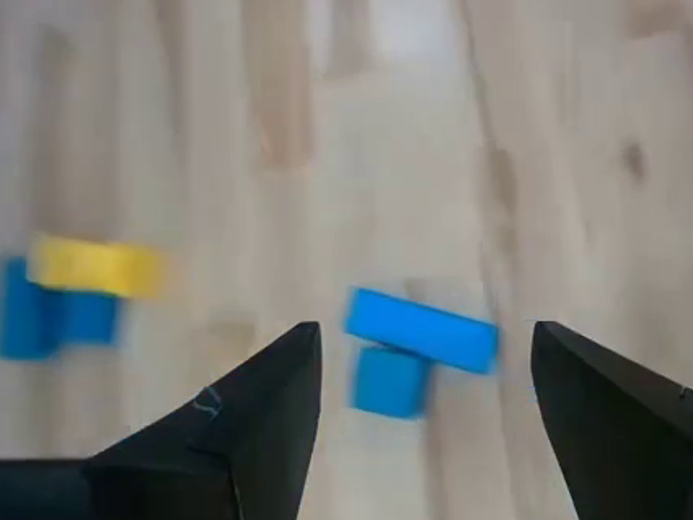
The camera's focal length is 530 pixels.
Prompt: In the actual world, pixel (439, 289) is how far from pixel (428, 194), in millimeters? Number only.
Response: 53

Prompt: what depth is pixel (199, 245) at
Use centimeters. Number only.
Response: 32.8

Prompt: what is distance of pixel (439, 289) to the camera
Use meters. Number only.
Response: 0.277

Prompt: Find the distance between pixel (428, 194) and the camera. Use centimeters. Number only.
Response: 28.9

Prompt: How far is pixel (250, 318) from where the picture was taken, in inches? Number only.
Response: 12.2

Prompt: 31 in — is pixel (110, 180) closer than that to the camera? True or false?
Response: true

